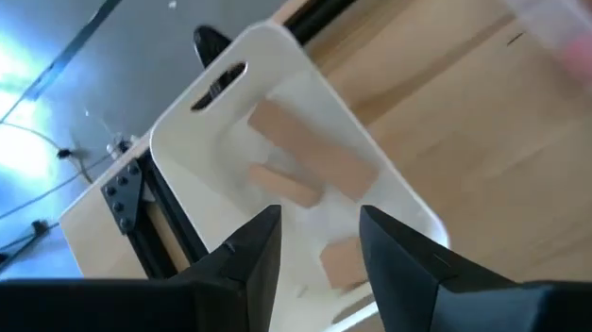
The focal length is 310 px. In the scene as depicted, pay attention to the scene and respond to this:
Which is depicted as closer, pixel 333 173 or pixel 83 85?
pixel 333 173

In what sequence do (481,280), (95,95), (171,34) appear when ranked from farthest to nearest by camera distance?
1. (95,95)
2. (171,34)
3. (481,280)

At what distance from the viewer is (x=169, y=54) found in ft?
4.76

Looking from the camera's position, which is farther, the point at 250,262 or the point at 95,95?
the point at 95,95

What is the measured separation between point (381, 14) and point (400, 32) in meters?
0.02

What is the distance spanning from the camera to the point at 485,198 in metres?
0.23

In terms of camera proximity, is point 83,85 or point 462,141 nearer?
point 462,141

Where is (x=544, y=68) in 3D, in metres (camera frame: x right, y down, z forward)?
(0.179, -0.070, 0.218)

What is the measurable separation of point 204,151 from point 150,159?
0.231 ft

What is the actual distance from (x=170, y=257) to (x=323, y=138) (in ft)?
0.69

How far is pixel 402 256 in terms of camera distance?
74 mm

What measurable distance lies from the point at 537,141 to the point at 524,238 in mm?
71

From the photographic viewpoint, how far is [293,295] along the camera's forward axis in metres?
0.26

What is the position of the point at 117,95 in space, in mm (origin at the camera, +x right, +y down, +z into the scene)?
(-917, -361, 1567)

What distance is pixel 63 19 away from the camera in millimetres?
1726

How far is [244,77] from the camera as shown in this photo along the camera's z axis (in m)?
0.25

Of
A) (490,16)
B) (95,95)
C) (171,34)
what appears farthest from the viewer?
(95,95)

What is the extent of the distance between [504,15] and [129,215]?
1.257ft

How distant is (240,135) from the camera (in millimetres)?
298

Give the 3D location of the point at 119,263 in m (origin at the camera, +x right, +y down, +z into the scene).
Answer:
(-0.207, 0.114, 0.356)

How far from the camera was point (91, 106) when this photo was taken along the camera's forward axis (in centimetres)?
163.5

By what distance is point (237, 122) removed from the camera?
29.8cm

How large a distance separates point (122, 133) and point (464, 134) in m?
1.67
